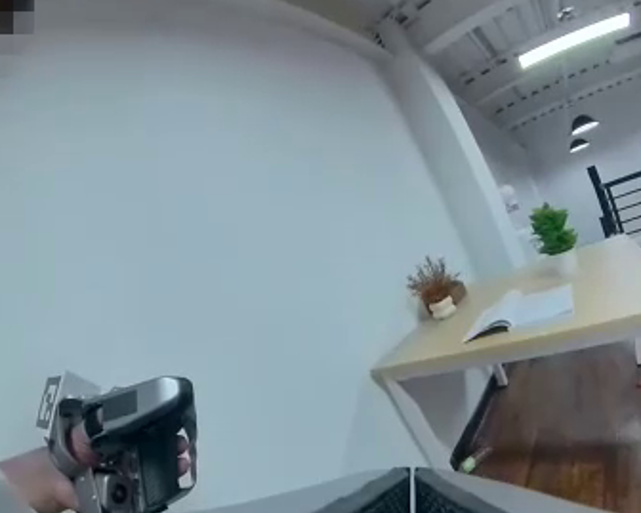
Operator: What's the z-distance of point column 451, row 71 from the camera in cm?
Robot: ~330.0 centimeters
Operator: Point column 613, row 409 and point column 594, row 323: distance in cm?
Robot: ~93.6 centimeters
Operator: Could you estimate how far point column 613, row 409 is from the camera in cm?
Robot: ~73.9 centimeters
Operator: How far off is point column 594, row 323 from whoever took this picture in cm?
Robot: ~44.1 centimeters
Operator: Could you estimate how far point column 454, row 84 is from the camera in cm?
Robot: ~364.6 centimeters
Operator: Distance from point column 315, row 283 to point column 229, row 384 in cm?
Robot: ~44.9 centimeters
